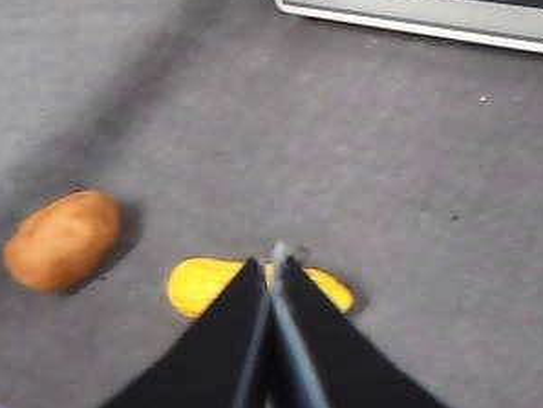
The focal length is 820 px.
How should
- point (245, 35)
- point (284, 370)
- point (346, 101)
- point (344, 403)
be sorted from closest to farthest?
point (344, 403), point (284, 370), point (346, 101), point (245, 35)

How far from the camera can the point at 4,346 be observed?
658mm

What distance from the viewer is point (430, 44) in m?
0.71

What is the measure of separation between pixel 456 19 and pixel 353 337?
0.59 meters

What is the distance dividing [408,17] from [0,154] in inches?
15.97

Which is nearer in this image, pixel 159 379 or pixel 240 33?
pixel 159 379

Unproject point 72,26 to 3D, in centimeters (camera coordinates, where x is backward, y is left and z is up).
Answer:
(-88.0, 21.6, 19.2)

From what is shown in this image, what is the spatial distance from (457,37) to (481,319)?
24.2 centimetres

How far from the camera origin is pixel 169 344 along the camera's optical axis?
61.3 cm

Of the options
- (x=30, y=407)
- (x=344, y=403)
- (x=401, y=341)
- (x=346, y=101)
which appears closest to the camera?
(x=344, y=403)

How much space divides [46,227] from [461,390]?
0.33m

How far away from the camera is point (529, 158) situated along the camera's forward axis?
0.61m

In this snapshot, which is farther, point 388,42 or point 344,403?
point 388,42

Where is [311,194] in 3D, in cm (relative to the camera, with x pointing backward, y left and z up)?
(-65.2, -3.2, 0.7)

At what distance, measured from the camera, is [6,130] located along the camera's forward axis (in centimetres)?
80.9

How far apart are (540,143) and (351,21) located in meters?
0.20

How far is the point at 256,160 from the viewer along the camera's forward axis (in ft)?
2.27

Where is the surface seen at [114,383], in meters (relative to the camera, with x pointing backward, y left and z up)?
(-0.608, 0.112, -0.127)

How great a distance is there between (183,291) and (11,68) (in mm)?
405

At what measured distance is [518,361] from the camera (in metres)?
0.53

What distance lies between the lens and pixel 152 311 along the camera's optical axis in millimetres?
634

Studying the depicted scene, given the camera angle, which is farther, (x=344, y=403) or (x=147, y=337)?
(x=147, y=337)

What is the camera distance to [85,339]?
638mm
